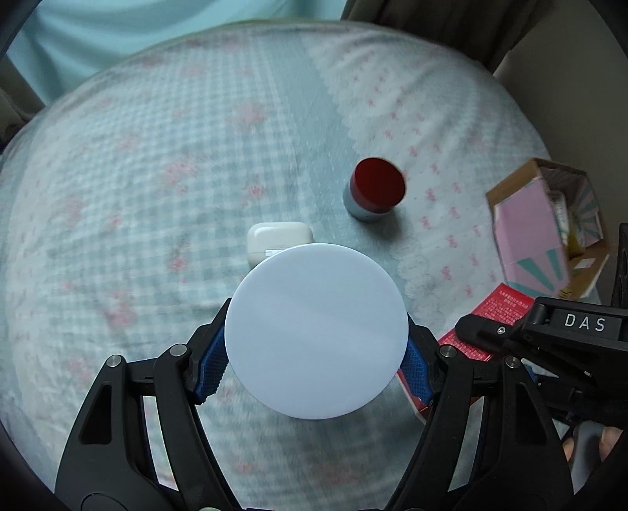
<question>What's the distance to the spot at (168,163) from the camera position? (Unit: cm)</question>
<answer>22.5</answer>
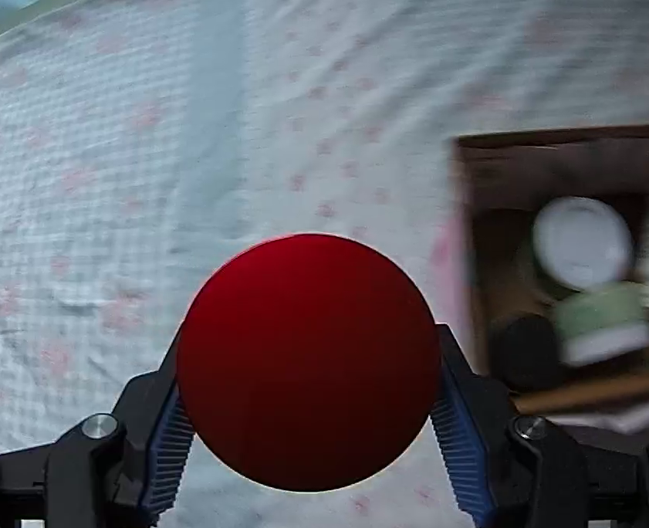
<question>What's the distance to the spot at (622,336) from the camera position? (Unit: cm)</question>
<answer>25.5</answer>
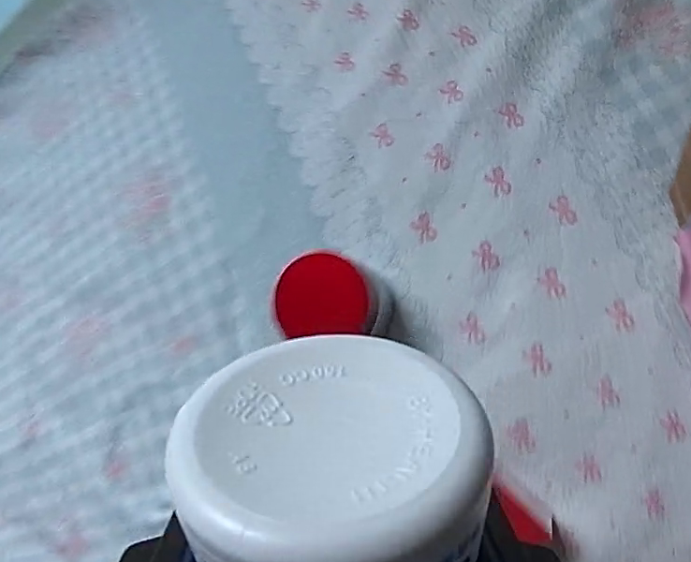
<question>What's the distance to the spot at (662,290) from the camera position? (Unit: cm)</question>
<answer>25.5</answer>
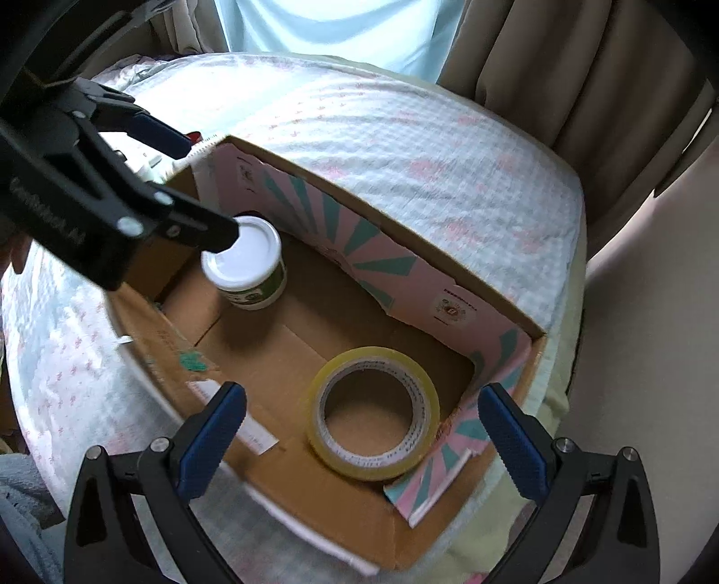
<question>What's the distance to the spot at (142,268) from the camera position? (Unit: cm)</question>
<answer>19.9</answer>
